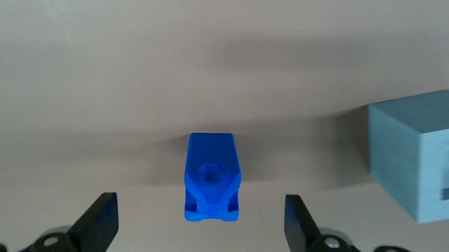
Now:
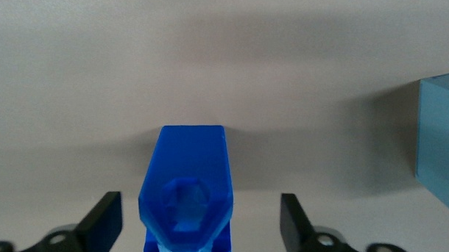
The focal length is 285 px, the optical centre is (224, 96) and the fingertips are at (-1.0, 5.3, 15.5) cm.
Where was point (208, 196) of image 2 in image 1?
[226, 174]
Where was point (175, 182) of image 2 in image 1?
[205, 166]
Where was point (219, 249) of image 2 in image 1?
[232, 207]
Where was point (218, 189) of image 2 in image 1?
[231, 170]
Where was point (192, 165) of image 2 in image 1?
[215, 157]
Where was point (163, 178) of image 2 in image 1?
[198, 164]
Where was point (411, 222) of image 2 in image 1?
[369, 209]
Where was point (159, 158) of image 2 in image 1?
[193, 152]
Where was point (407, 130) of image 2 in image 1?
[361, 139]
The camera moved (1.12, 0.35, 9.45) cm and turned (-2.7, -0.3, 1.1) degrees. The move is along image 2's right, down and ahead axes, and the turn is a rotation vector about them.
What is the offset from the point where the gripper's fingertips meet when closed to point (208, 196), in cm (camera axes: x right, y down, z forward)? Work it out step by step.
Same point in image 1: (226, 174)
Lens distortion: small
Without the rotation = (226, 174) rotated by (2.7, 0.3, -1.1) degrees = (229, 160)
Disparity in y = 160 - 196 = -36 px
Pixels from centre = 160 - 96 = 64 px
Depth = (focal length * move down - pixels from centre * move ahead) / disparity = (285 * 0.35 - 64 * 9.45) / (-36) = (99.75 - 604.8) / (-36) = -505.05 / (-36) = 14.0 cm
Right of the camera = (x - centre x) * depth / focal length = (208 - 224) * 14.0 / 285 = -0.8 cm
Down from the camera = (y - centre y) * depth / focal length = (196 - 96) * 14.0 / 285 = 4.9 cm
Offset = (right, down, depth) - fingertips = (-0.8, 4.9, 14.0) - (-1.0, 5.3, 15.5) = (0.2, -0.4, -1.5) cm
If I closed now, would that point be between the fingertips? yes
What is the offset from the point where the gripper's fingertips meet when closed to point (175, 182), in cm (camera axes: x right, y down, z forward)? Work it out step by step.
Same point in image 1: (205, 166)
Lens distortion: small
Without the rotation = (205, 166) rotated by (2.7, 0.3, -1.1) degrees = (208, 152)
Disparity in x = 208 - 175 = 33 px
Pixels from centre = 208 - 224 = -16 px
Depth = (focal length * move right - pixels from centre * move ahead) / disparity = (285 * 1.12 - (-16) * 9.45) / 33 = (319.2 - (-151.2)) / 33 = 470.4 / 33 = 14.3 cm
Right of the camera = (x - centre x) * depth / focal length = (175 - 224) * 14.3 / 285 = -2.5 cm
Down from the camera = (y - centre y) * depth / focal length = (182 - 96) * 14.3 / 285 = 4.3 cm
Offset = (right, down, depth) - fingertips = (-2.5, 4.3, 14.3) - (-1.0, 5.3, 15.5) = (-1.5, -1.0, -1.2) cm
If I closed now, would that point be between the fingertips? maybe
